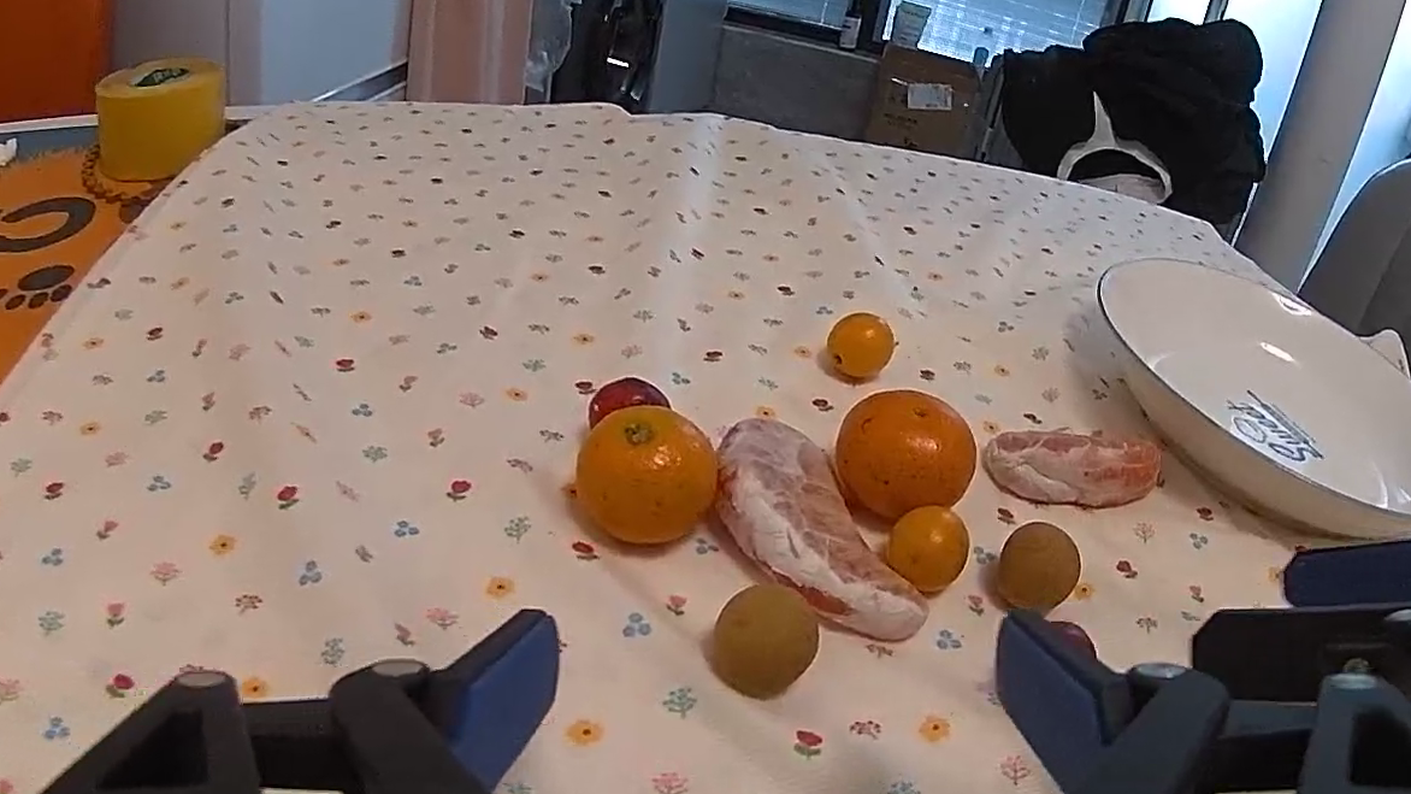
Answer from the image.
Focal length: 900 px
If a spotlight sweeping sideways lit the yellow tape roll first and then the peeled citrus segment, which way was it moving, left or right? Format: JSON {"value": "right"}
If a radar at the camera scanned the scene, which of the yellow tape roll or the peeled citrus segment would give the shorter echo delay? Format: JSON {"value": "the peeled citrus segment"}
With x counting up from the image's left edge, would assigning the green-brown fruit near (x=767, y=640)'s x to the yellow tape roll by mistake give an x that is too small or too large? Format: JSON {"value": "too large"}
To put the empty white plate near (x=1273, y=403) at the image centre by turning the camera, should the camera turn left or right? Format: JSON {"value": "right"}
